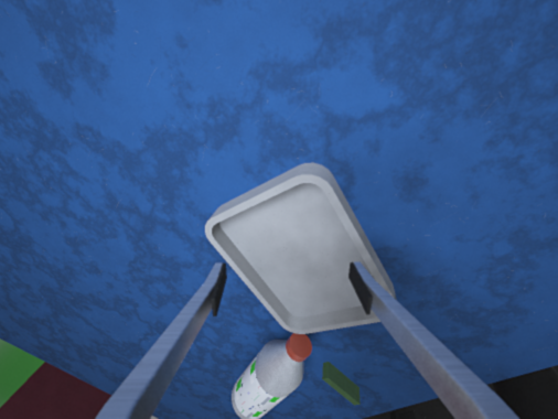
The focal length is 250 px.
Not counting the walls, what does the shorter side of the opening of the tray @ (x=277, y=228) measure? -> 12.4 centimetres.
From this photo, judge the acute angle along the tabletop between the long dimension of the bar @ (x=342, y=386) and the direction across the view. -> 46 deg.
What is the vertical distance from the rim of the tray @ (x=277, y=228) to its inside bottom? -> 1.9 centimetres.
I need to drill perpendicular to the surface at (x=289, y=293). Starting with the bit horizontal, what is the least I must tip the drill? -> 90 deg.
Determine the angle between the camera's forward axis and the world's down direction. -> 34 deg.
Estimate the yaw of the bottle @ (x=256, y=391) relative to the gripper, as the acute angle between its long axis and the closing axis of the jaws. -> 68 deg.
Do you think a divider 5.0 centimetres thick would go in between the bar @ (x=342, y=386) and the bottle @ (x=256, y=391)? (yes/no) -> No.
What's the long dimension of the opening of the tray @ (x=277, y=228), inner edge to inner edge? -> 17.1 centimetres.
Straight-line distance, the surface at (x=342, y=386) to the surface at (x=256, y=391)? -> 12.7 centimetres.
